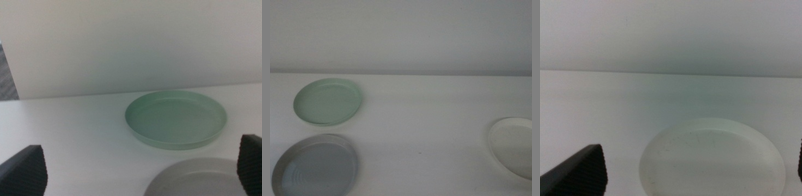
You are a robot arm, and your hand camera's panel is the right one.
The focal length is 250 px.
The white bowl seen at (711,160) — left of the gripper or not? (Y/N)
N
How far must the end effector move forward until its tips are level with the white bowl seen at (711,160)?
Roughly 193 mm ahead of the tips.
